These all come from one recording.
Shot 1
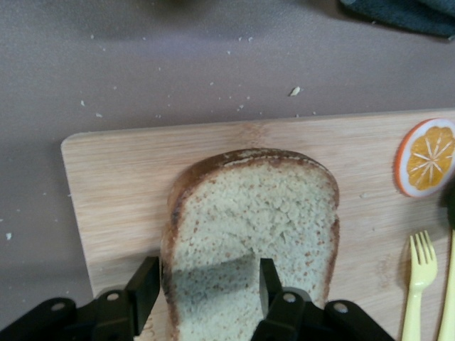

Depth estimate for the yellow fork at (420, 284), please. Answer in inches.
8.8 inches.
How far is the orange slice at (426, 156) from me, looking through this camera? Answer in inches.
7.6 inches.
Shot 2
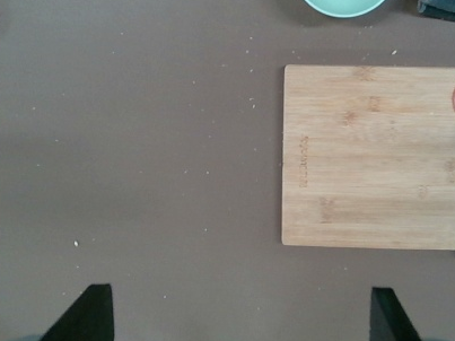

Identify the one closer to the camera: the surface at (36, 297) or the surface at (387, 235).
The surface at (387, 235).
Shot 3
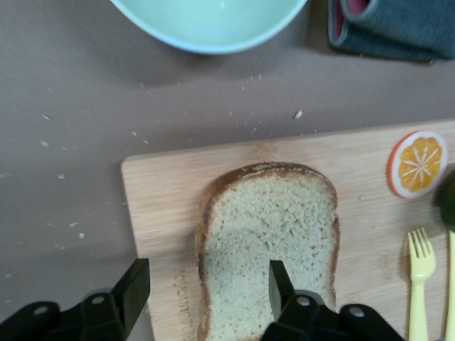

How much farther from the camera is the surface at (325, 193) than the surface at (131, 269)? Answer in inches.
2.3 inches.
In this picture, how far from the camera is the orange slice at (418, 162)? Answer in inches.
8.9 inches.
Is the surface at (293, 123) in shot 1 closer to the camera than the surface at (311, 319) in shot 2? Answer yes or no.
Yes.
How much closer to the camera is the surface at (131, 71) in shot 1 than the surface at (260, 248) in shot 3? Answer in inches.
2.1 inches.
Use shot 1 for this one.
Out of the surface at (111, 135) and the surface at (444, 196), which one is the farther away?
The surface at (444, 196).
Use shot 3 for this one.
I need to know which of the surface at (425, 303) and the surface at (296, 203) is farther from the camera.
The surface at (425, 303).
